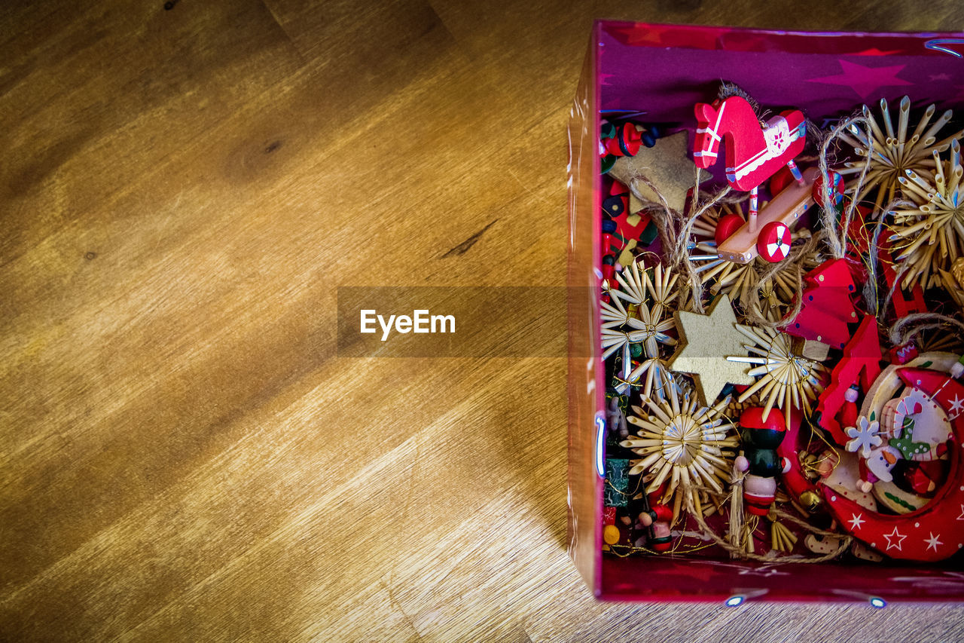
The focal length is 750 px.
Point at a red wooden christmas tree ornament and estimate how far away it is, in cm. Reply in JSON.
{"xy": [849, 375], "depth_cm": 31.7}
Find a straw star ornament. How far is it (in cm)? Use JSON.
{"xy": [641, 326], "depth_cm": 32.4}
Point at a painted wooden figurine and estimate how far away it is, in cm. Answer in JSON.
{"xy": [753, 170], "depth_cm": 31.4}
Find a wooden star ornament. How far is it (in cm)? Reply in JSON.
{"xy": [711, 350], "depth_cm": 31.4}
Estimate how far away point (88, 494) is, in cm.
36.6
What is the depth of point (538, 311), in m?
0.369
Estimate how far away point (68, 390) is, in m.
0.369
